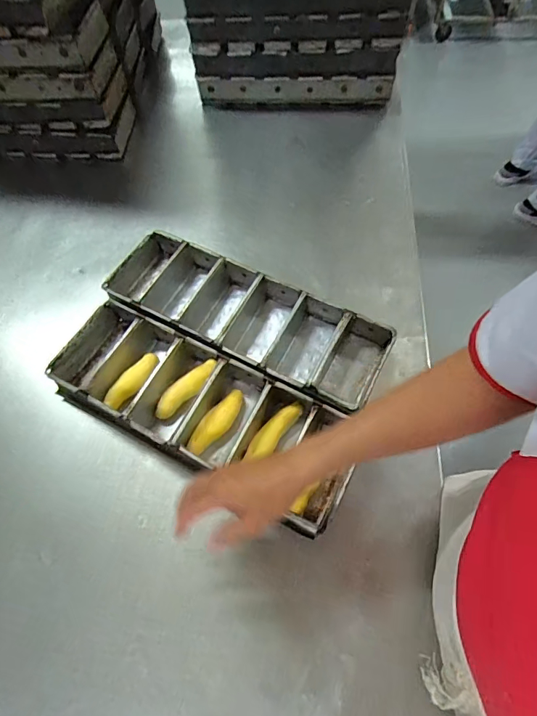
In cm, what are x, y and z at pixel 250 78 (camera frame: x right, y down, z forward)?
(-4.1, -64.8, 95.3)

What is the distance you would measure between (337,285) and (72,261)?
0.521 meters

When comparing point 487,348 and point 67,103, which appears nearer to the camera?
point 487,348

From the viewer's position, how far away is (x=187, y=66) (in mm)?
1105

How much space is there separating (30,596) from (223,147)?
89.2 cm

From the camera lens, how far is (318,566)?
1.813ft

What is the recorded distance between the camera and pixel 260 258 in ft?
2.619

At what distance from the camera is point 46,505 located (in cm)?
60.9

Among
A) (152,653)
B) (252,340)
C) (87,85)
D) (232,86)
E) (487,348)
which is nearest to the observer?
(487,348)

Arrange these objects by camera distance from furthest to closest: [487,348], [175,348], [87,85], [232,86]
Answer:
1. [232,86]
2. [87,85]
3. [175,348]
4. [487,348]

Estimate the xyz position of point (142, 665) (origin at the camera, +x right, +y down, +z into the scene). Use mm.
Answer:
(-154, 377, 505)

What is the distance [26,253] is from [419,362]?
30.56 inches

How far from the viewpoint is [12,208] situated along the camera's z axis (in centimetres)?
86.1

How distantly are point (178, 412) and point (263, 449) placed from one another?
0.505 feet

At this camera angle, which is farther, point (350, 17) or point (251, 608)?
point (350, 17)

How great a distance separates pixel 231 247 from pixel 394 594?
2.089ft

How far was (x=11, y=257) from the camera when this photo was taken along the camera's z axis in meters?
0.816

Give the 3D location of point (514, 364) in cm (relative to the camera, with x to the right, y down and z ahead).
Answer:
(20.6, 0.6, 34.3)

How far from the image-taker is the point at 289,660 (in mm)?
495

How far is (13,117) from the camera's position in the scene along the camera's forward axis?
35.32 inches

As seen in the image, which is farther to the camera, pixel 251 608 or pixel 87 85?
pixel 87 85

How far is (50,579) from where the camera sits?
0.560 metres

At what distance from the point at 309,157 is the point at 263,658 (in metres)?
0.901
